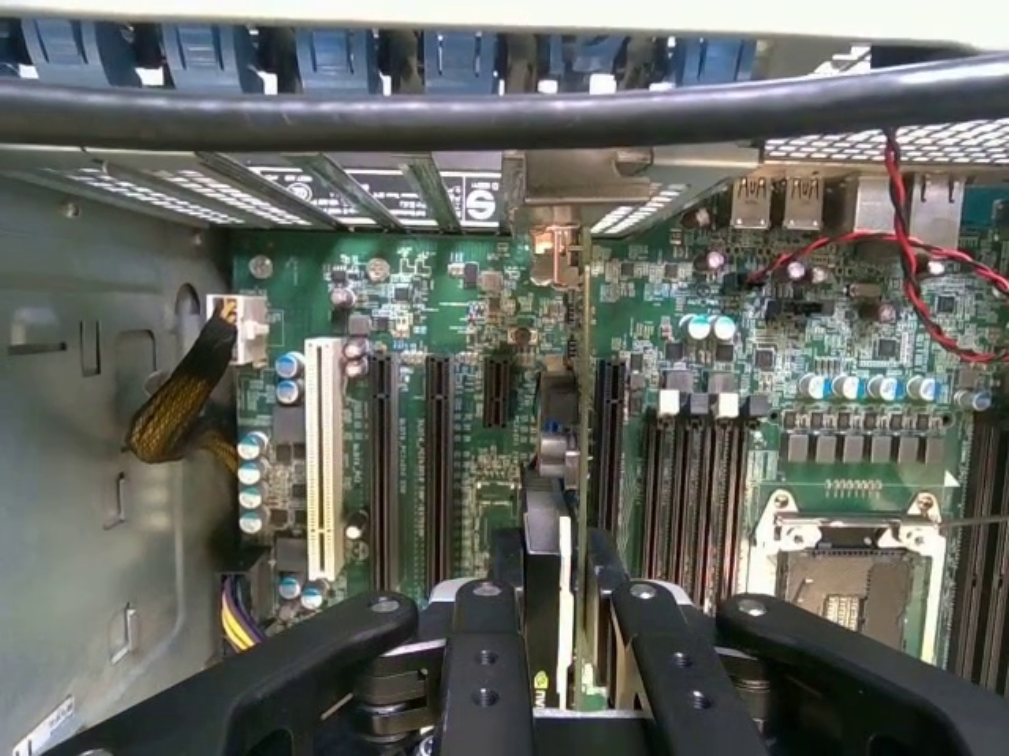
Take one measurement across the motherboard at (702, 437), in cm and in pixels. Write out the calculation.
Actual size ≈ 27.4 cm
Edge pixels: (238, 415), (970, 450)
Apparent size = √((970 − 238)² + (450 − 415)²) = 733 px
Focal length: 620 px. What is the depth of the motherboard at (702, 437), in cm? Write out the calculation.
Distance = focal length × actual size ÷ apparent size = 620 × 27.4 ÷ 733 = 23.2 cm
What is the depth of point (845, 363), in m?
0.23
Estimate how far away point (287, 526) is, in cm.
23.0
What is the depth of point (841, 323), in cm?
22.6
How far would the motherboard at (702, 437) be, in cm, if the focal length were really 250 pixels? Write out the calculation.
Distance = focal length × actual size ÷ apparent size = 250 × 27.4 ÷ 733 = 9.3 cm
